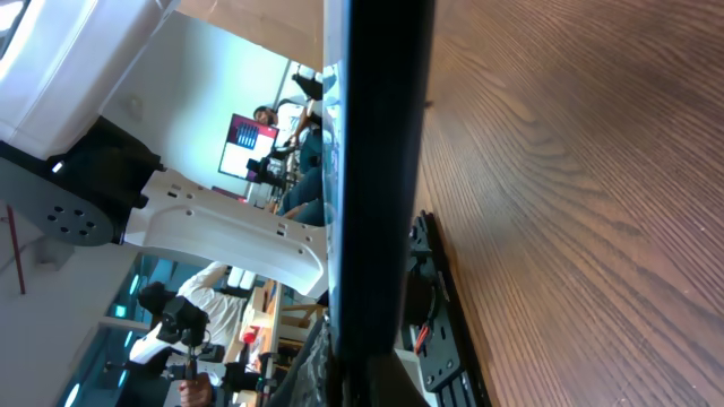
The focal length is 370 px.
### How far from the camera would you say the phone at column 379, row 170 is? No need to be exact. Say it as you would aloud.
six centimetres

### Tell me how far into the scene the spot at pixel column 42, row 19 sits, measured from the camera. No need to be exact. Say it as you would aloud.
twenty-two centimetres

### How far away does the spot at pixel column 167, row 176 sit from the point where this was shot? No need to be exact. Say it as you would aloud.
thirty-four centimetres

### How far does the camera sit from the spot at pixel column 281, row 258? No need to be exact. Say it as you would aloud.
thirty-six centimetres

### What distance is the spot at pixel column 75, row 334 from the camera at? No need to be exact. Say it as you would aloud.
four hundred nine centimetres

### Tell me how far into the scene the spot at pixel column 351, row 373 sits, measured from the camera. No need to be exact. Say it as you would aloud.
seven centimetres

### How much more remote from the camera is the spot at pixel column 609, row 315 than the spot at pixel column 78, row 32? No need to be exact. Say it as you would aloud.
five centimetres

